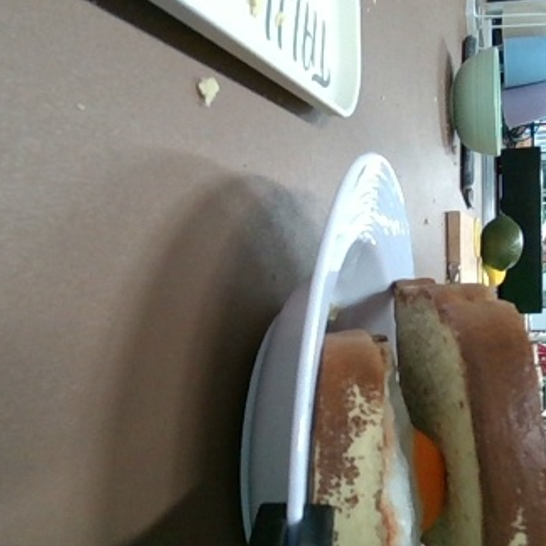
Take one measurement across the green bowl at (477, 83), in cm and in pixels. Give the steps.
Real size ≈ 11.6 cm
Edge pixels: (476, 54), (476, 150)
Apparent size = 150 − 54 = 96 px
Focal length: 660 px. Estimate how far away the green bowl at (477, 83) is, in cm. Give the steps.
Distance from the camera = focal length × real size ÷ apparent size = 660 × 11.6 ÷ 96 = 79.8 cm
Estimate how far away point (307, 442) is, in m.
0.16
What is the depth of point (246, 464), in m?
0.19
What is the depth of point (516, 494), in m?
0.17
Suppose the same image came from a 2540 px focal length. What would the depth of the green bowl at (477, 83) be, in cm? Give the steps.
Distance from the camera = focal length × real size ÷ apparent size = 2540 × 11.6 ÷ 96 = 306.9 cm
